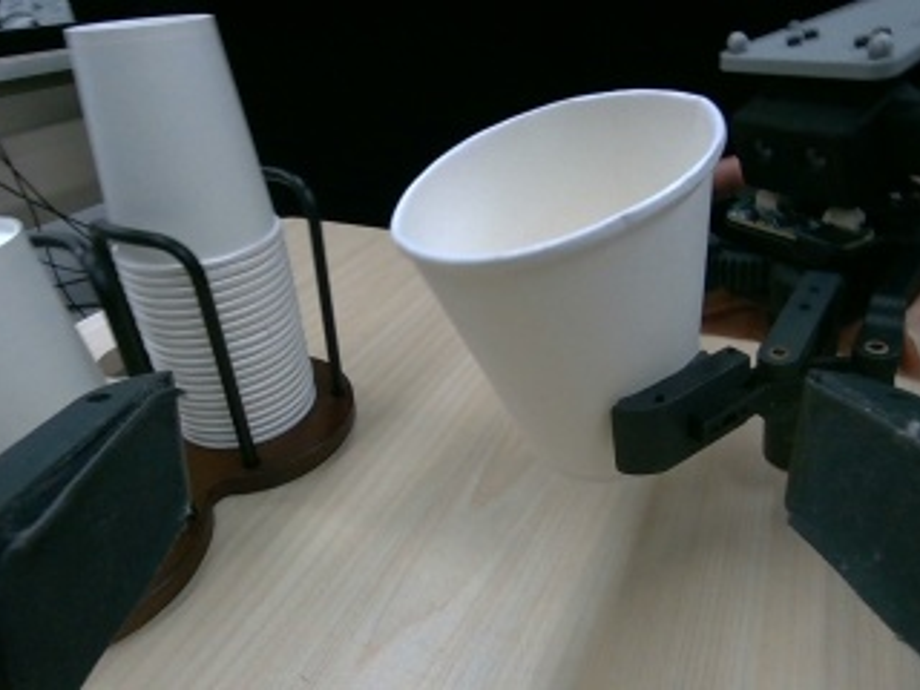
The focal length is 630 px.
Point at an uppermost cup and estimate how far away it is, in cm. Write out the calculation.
Pixel: (176, 159)
Opposite edges: (95, 153), (244, 118)
Size in the image = √((244 − 95)² + (153 − 118)²) = 153 px
Real size ≈ 5.9 cm
Depth = focal length × real size / size in the image = 630 × 5.9 / 153 = 24.3 cm
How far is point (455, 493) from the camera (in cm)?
29.0
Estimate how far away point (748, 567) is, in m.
0.25
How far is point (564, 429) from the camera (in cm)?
17.3
